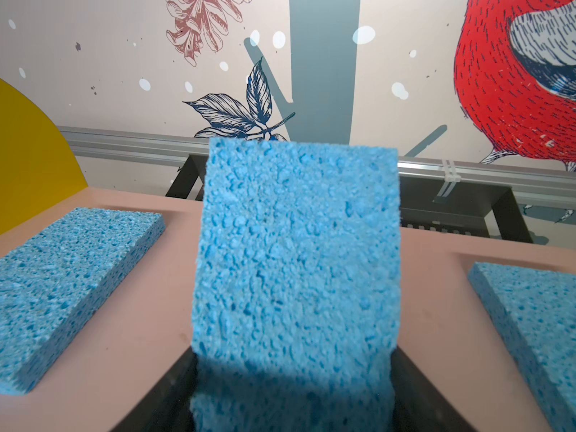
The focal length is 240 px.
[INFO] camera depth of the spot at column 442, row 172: 28 cm
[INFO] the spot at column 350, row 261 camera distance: 8 cm
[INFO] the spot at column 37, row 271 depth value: 15 cm
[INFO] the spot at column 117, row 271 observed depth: 16 cm
